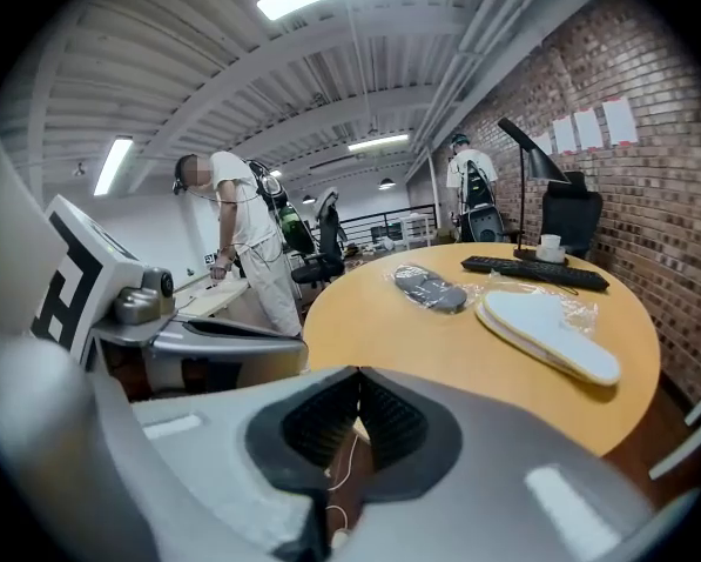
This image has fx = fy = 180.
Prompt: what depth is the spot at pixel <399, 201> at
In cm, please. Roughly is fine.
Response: Somewhere near 474 cm.

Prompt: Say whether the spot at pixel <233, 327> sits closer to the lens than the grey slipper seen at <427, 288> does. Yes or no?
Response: yes

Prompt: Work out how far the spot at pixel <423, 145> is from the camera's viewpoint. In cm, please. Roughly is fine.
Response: Roughly 381 cm from the viewpoint.

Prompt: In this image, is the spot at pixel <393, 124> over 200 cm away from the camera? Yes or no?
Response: yes

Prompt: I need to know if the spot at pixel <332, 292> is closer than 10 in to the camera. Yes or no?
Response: no

